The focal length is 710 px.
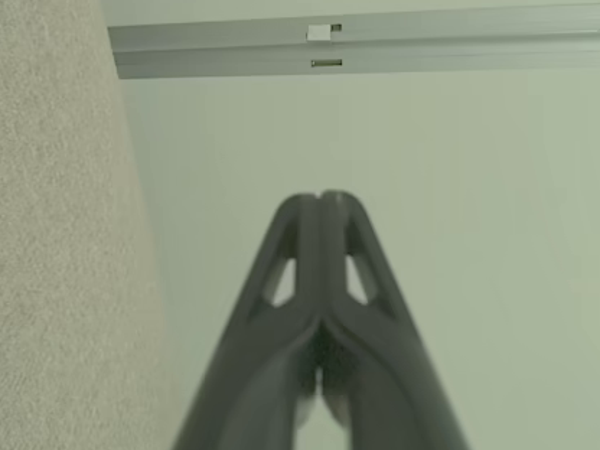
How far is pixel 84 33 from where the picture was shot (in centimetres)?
38.5

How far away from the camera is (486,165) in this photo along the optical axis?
84.4cm

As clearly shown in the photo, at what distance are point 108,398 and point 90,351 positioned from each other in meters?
0.044

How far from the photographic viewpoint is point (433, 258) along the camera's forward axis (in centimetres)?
92.9

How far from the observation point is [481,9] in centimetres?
72.7

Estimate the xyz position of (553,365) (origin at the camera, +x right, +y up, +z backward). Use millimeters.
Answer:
(367, -200, -1026)

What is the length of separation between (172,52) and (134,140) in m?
0.128

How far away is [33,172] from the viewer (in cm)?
31.1

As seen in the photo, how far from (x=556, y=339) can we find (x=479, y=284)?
0.152m

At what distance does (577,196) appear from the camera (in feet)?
2.835

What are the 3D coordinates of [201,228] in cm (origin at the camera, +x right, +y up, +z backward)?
(-12.5, -0.2, -91.5)

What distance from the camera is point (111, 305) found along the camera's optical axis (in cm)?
41.0

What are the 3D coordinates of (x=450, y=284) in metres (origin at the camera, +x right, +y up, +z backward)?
(0.205, -0.077, -0.951)

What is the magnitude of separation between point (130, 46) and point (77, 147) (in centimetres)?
44.6

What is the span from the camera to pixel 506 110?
80.2 cm

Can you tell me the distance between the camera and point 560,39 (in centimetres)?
74.6
